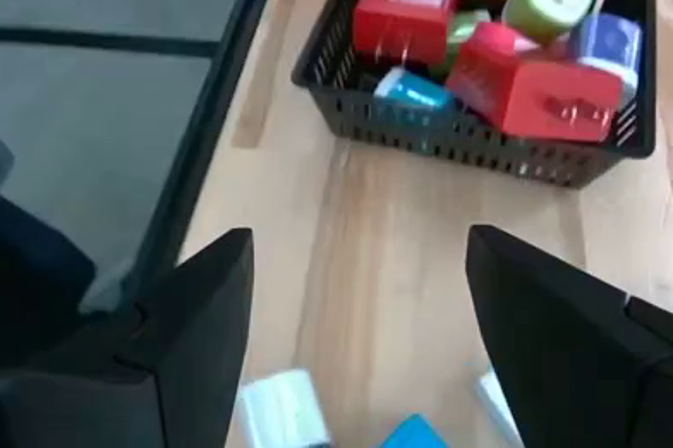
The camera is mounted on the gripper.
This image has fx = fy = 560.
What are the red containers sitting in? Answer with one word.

Basket

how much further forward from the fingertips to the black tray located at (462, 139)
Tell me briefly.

15.2 cm in the pointing direction.

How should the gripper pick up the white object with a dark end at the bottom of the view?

Open the fingers wide enough to straddle it, lower them on either side, and close gently.

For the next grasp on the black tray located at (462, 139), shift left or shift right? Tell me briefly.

From what I can see, right.

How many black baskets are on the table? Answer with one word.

One

